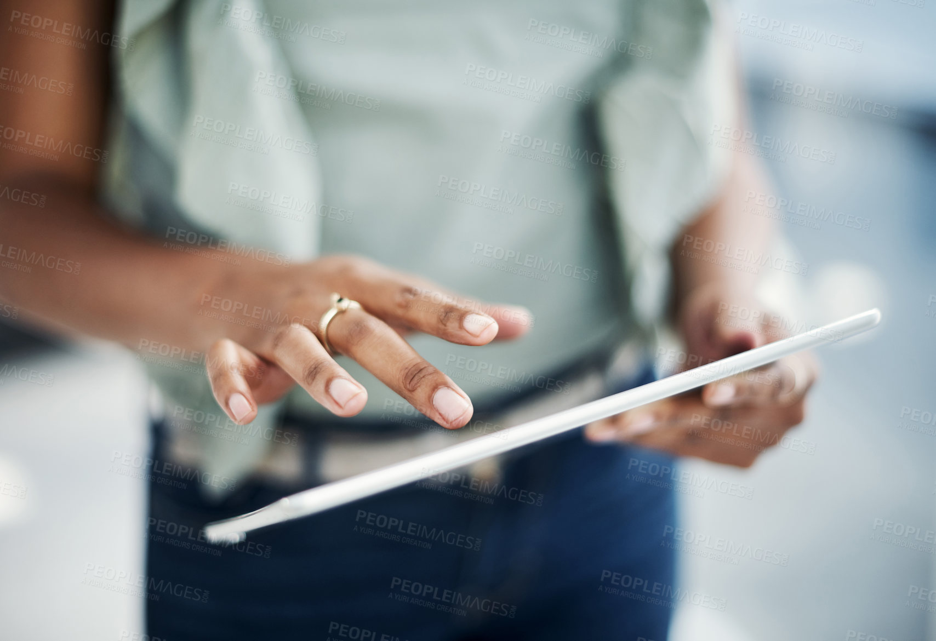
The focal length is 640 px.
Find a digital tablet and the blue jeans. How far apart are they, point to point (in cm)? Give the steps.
Digital tablet: pixel (528, 430), depth ≈ 21.9 cm
Blue jeans: pixel (431, 559), depth ≈ 34.7 cm
Gap in the image plane ≈ 10.1 cm
Depth gap = 34.7 - 21.9 = 12.8 cm
Straight-line distance = √(gap in the image plane² + depth gap²) = √(10.1² + 12.8²) = 16.3 cm
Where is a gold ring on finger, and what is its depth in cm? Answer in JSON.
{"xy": [330, 314], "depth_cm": 23.3}
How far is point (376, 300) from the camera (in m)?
0.236
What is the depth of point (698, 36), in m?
0.317
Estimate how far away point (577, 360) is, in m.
0.350
